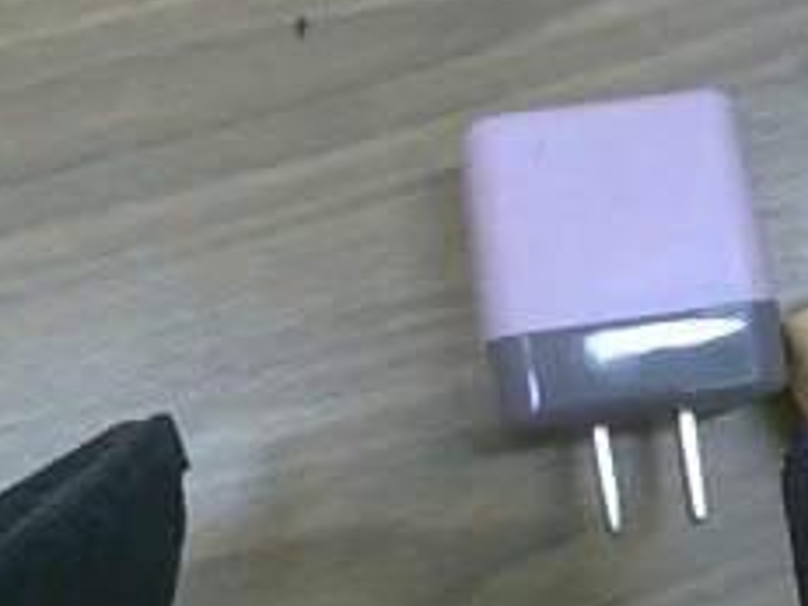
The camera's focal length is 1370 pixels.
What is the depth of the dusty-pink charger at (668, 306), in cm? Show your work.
True size ≈ 4.0 cm
Edge pixels: (484, 333), (772, 292)
Apparent size = √((772 − 484)² + (333 − 292)²) = 291 px
Distance = focal length × true size / apparent size = 1370 × 4.0 / 291 = 18.8 cm
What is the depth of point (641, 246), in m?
0.189
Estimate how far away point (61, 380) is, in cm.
20.5
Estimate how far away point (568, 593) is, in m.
0.208
